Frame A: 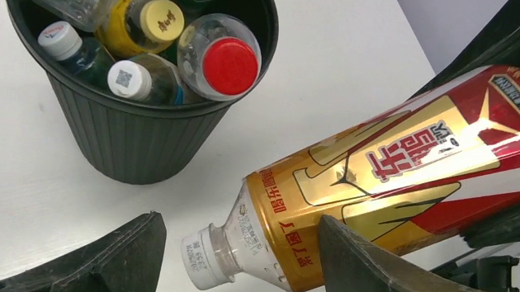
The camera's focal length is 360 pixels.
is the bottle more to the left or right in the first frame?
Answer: Right.
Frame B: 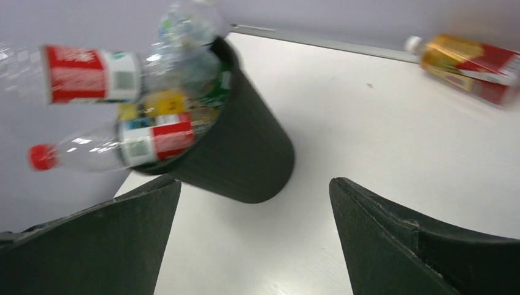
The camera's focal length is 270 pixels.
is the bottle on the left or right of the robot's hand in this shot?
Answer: Right.
